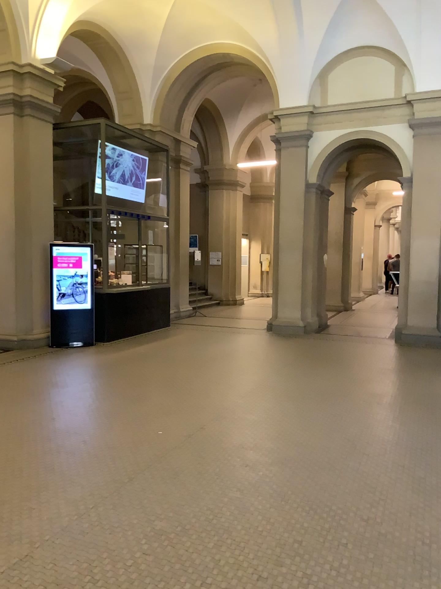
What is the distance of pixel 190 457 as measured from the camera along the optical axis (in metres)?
3.81

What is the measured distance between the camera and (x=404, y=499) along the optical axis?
322cm

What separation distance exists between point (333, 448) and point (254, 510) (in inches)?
47.0

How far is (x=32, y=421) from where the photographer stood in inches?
179

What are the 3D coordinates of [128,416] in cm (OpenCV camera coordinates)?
(-88, 124, 471)

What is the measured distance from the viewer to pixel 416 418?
4641 millimetres

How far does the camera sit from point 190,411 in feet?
15.9

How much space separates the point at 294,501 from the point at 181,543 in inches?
32.9

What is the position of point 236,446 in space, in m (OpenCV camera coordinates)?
(0.14, 1.31, 4.04)

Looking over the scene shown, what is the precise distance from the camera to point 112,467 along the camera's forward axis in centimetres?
362

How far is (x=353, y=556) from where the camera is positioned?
2.60 m

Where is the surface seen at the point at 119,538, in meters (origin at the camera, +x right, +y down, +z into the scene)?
(-0.56, 1.40, 2.74)

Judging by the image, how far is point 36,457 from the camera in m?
3.76

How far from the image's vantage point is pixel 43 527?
282cm
